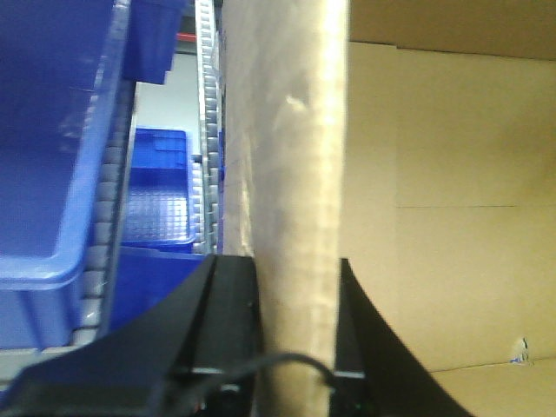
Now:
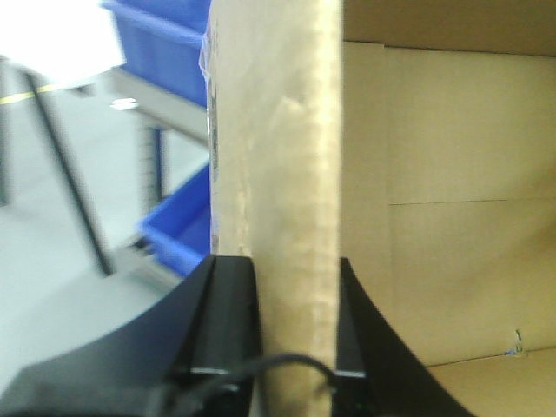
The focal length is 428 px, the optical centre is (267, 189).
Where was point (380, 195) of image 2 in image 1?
[391, 198]
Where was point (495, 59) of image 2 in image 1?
[514, 65]
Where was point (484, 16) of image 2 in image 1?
[502, 22]
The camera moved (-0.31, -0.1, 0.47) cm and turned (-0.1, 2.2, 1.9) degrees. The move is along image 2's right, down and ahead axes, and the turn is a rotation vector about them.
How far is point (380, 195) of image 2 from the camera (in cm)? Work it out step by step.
Match in image 1: (391, 198)
Lens distortion: small
With the camera's turn undone = (391, 198) rotated by (0.1, -2.2, -1.9) degrees = (374, 193)
Shift in x = 374 - 380 = -6 px, too small to triangulate
Depth: about 33.2 cm
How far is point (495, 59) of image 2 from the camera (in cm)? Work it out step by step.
Match in image 1: (514, 65)
Lens distortion: small
With the camera's turn undone = (514, 65) rotated by (0.1, -2.2, -1.9) degrees = (489, 59)
Shift in x = 489 - 495 = -6 px, too small to triangulate
Depth: about 35.1 cm
